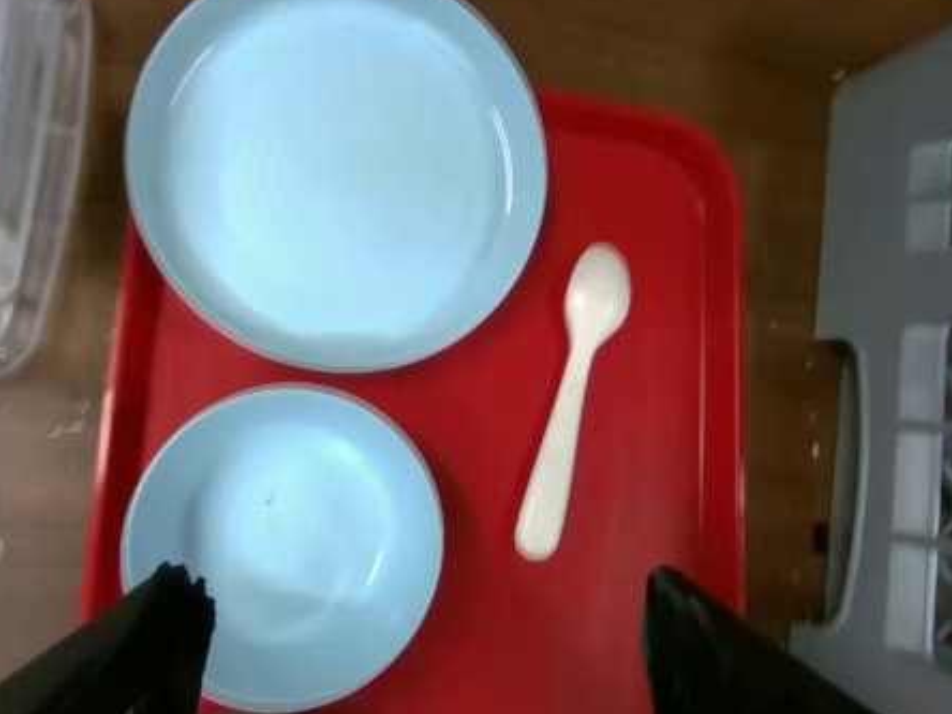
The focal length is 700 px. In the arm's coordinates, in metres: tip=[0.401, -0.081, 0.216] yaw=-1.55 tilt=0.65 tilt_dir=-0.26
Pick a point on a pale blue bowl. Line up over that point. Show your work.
Pale blue bowl: pixel (281, 547)
Where the gripper would land: (320, 509)
Offset right in the picture ≈ -0.015 m
Offset up in the picture ≈ -0.016 m
Picture right, in the arm's axes = (cos(yaw), sin(yaw)) = (cos(-1.55), sin(-1.55)) = (0.021, -1.000)
Picture up, in the arm's axes = (-sin(yaw), cos(yaw)) = (1.000, 0.021)
Move = offset right × picture right + offset up × picture up = -0.015 × (0.021, -1.000) + (-0.016) × (1.000, 0.021) = (-0.016, 0.015) m
New position = tip + move = (0.401, -0.081) + (-0.016, 0.015) = (0.385, -0.066) m
Distance to move = √((-0.016)² + 0.015²) = 0.022 m
Lined up to begin with (within 0.02 m)? 0.022 ≥ 0.02, so no
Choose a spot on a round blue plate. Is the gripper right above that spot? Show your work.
Round blue plate: pixel (335, 161)
Where the gripper would land: (320, 509)
Offset right in the picture ≈ 0.001 m
Offset up in the picture ≈ 0.161 m
Picture right, in the arm's axes = (cos(yaw), sin(yaw)) = (cos(-1.55), sin(-1.55)) = (0.021, -1.000)
Picture up, in the arm's axes = (-sin(yaw), cos(yaw)) = (1.000, 0.021)
Move = offset right × picture right + offset up × picture up = 0.001 × (0.021, -1.000) + 0.161 × (1.000, 0.021) = (0.161, 0.002) m
New position = tip + move = (0.401, -0.081) + (0.161, 0.002) = (0.562, -0.079) m
Distance to move = √(0.161² + 0.002²) = 0.161 m
Lined up (within 0.02 m)? 0.161 ≥ 0.02, so no
